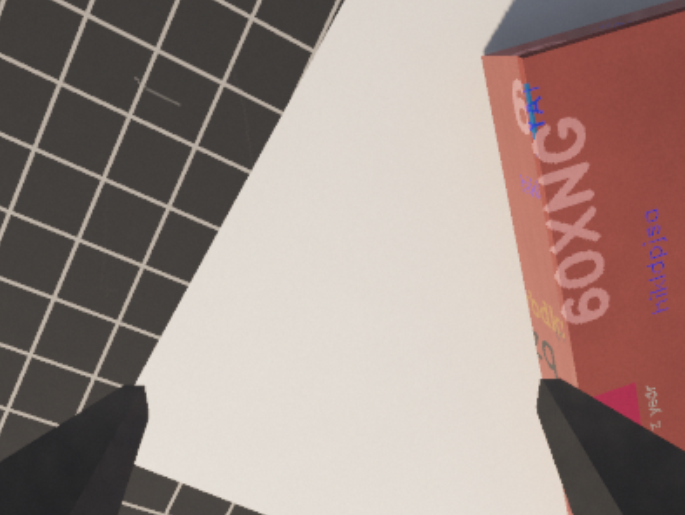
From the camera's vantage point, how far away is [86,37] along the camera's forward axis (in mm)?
157

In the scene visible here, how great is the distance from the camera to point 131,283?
172 mm

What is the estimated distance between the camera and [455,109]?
0.571 ft

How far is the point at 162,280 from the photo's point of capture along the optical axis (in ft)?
0.568

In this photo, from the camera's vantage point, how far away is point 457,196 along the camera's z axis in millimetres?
180

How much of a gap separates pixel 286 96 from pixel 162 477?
0.103m

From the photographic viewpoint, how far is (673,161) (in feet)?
0.533

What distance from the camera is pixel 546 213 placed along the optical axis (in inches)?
6.33

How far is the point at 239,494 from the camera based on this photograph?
7.54 inches

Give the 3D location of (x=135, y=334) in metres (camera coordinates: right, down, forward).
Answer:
(-0.051, 0.019, 0.175)

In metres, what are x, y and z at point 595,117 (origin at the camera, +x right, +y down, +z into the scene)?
(0.055, -0.030, 0.156)

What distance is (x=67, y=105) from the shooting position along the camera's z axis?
0.523 ft

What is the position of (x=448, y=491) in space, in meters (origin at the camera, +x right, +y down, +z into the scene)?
(0.031, 0.068, 0.203)
